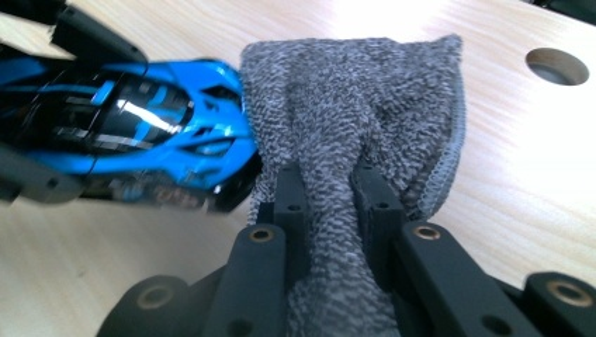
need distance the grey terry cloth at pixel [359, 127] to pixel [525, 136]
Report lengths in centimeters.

About 18.8 cm

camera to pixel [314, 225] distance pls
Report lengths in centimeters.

About 8.5 cm

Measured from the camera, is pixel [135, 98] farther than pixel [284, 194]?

Yep

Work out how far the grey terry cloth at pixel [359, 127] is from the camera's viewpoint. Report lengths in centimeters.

About 10.6 cm

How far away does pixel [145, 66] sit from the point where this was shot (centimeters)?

About 14.2 cm

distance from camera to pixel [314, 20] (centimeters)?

About 30.3 cm

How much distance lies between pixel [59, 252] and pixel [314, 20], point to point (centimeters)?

About 28.1 cm

